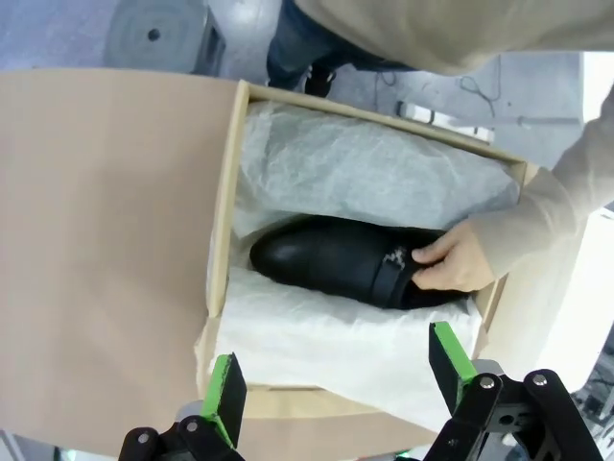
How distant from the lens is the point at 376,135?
0.333 m

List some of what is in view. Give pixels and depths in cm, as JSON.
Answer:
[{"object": "box", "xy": [223, 192], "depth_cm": 27.9}]

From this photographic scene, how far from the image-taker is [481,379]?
0.284ft

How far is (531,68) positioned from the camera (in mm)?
1347

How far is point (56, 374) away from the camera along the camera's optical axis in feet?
1.313

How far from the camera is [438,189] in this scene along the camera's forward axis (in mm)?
348

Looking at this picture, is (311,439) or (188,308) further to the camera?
(311,439)

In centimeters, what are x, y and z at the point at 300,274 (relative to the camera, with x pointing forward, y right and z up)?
(35.3, -1.3, -2.5)

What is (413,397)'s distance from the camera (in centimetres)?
38.6

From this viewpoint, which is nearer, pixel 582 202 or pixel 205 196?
pixel 582 202

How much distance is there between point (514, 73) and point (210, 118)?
1.617 metres

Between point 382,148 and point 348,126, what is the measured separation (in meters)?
0.040

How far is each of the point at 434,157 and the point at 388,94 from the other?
1.041 m

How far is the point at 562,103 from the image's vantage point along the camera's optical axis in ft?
4.749

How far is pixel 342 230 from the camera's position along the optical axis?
354 mm

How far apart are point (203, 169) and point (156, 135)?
69 mm

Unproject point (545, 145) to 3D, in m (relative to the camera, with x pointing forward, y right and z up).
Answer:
(1.455, 1.195, 0.534)

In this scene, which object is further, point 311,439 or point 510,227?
point 311,439
